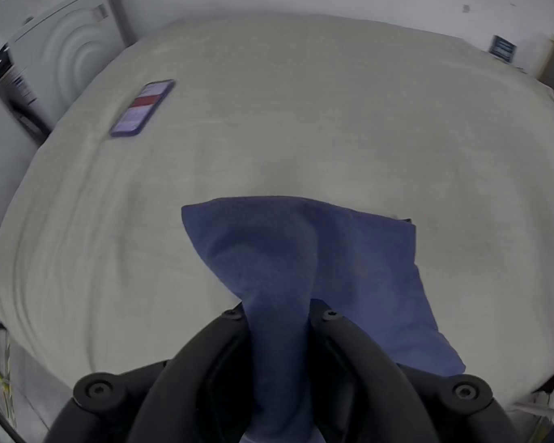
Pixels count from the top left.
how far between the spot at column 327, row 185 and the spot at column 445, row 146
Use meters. 0.224 m
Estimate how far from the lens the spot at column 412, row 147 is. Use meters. 0.295 m
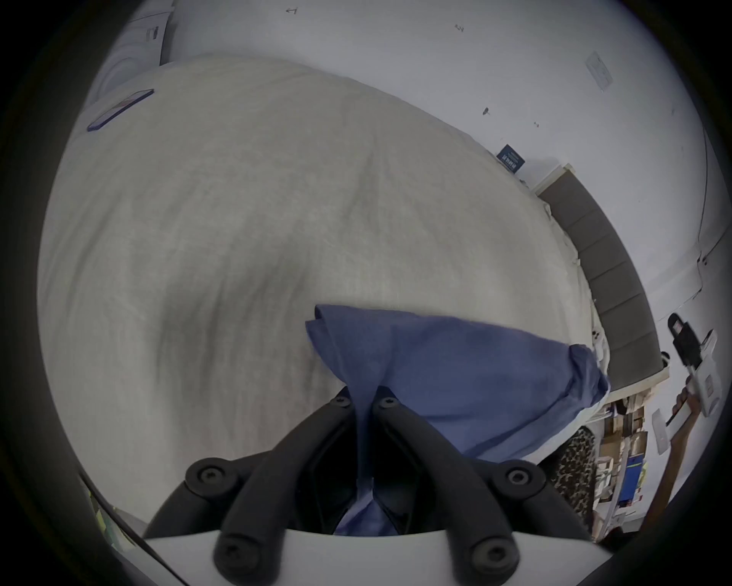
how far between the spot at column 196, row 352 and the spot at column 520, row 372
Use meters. 0.306 m
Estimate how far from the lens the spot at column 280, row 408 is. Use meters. 0.114 m
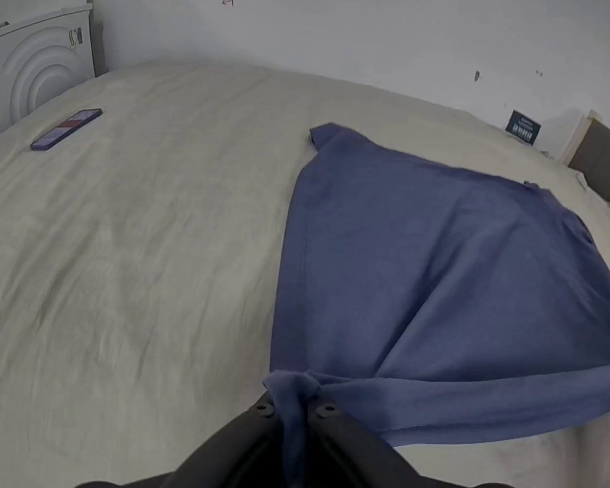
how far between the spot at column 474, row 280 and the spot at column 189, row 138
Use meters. 0.409 m
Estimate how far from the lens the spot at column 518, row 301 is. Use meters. 0.217 m
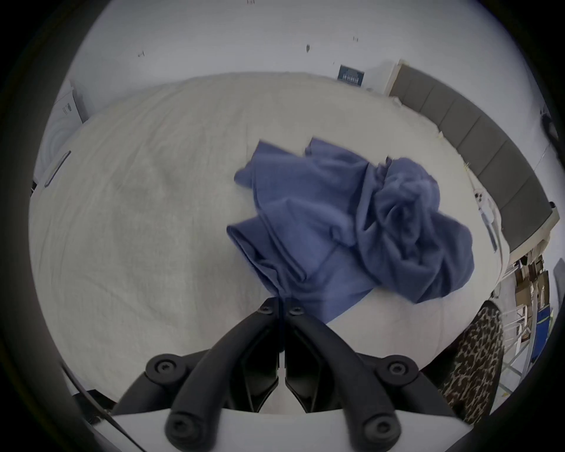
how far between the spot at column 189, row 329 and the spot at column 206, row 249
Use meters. 0.076 m
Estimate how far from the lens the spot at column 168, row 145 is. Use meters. 0.211 m
